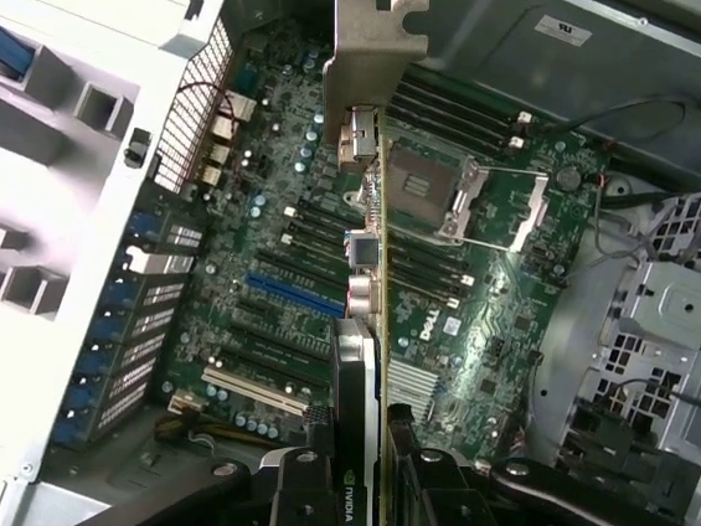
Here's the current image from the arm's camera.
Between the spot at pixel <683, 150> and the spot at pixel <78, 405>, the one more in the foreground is the spot at pixel <78, 405>.
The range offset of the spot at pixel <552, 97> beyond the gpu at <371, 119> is 22.8 centimetres.
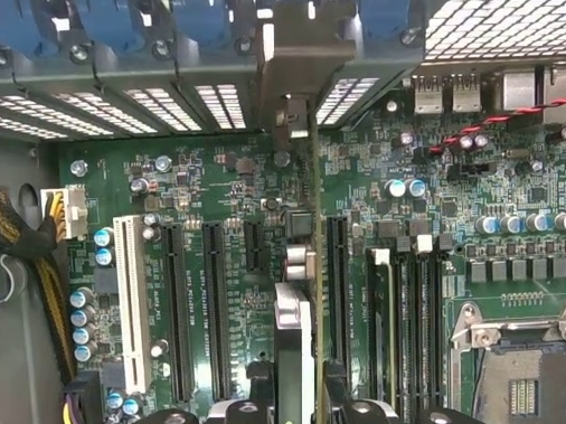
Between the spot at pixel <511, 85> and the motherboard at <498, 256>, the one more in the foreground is the spot at pixel <511, 85>.
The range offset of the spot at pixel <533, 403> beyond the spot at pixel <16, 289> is 5.4 centimetres.
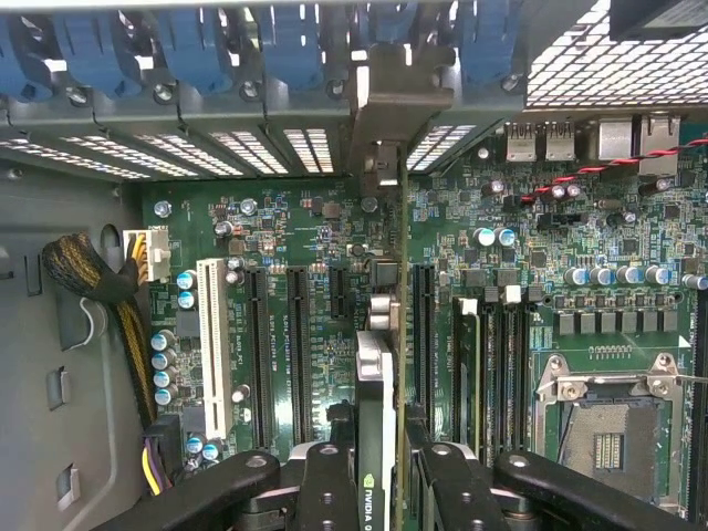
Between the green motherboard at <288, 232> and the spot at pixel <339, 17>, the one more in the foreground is the spot at pixel <339, 17>.
